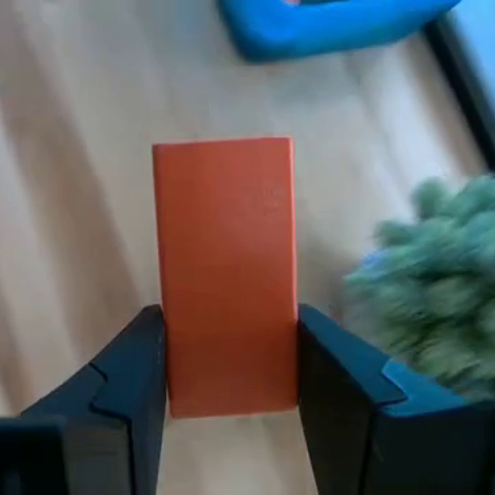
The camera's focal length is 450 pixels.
What's the actual width across the orange bar? Answer in centimeters.
2.8 centimeters

How long is the orange bar in actual size? Answer in centimeters.
5.9 centimeters

Guess how far the orange bar is from the lens. Answer in centimeters.
9.2 centimeters

